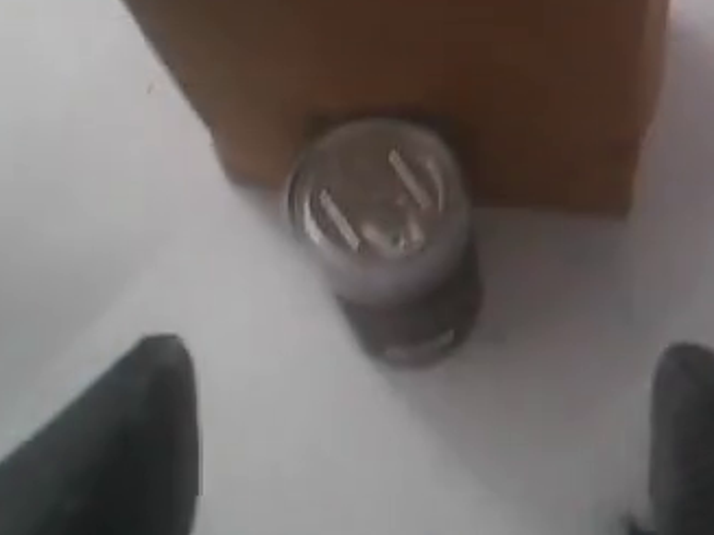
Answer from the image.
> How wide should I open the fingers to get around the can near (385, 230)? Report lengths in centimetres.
I'd put it at 6.3 centimetres.
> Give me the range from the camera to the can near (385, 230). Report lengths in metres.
Roughly 0.411 metres from the viewpoint.
